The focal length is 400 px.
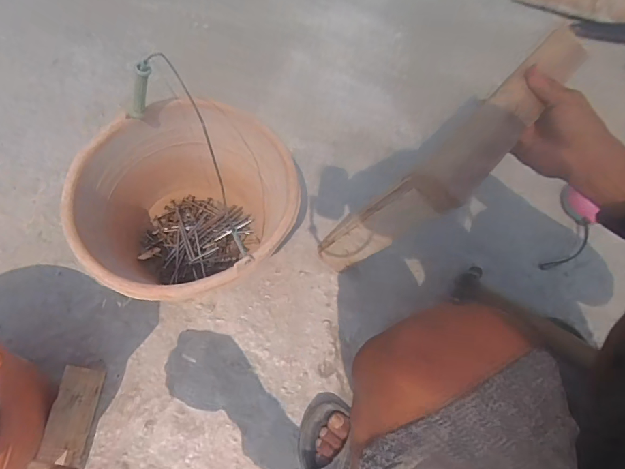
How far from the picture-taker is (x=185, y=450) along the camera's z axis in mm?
563

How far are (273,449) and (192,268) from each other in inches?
11.65

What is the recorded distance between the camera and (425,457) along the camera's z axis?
0.708 ft

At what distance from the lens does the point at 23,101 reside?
2.542 ft

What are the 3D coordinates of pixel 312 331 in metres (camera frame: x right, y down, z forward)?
(-0.001, 0.157, 0.653)

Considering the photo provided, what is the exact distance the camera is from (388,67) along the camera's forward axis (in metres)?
0.900

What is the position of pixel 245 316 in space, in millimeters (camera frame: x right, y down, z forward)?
(-112, 135, 653)

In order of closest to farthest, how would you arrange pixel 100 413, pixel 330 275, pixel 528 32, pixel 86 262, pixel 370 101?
pixel 86 262
pixel 100 413
pixel 330 275
pixel 370 101
pixel 528 32

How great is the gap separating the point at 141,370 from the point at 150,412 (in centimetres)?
6.2

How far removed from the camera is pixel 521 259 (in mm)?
750

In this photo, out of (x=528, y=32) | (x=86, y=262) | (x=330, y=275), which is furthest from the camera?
(x=528, y=32)

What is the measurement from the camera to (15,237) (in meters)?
0.658

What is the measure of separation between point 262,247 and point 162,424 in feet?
1.037

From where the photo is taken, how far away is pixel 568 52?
1.797 ft

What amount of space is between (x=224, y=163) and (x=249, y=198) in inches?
3.11

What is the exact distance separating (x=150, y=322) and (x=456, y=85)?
791 mm

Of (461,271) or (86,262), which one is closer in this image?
(86,262)

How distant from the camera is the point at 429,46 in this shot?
3.050 ft

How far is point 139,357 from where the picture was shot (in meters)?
0.602

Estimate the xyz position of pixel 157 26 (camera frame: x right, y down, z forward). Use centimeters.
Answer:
(-33.1, -44.2, 83.7)

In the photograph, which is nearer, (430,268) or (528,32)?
(430,268)

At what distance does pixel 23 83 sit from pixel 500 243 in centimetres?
99.2

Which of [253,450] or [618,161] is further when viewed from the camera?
[253,450]
